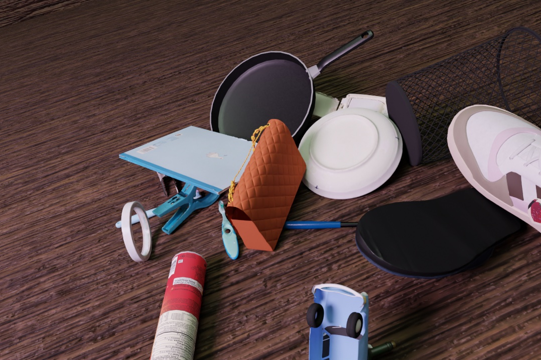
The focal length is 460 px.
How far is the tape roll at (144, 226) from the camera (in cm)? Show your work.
Edges: (130, 201), (142, 261)
True span across the view ≈ 9.4 cm
Apparent span = √((142 - 130)² + (261 - 201)²) = 61 px
Depth = focal length · true span / apparent span = 460 · 9.4 / 61 = 70.9 cm
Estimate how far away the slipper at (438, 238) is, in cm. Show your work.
Edges: (360, 252), (520, 220)
True span across the view ≈ 20.8 cm
Apparent span = √((520 - 360)² + (252 - 220)²) = 163 px
Depth = focal length · true span / apparent span = 460 · 20.8 / 163 = 58.7 cm
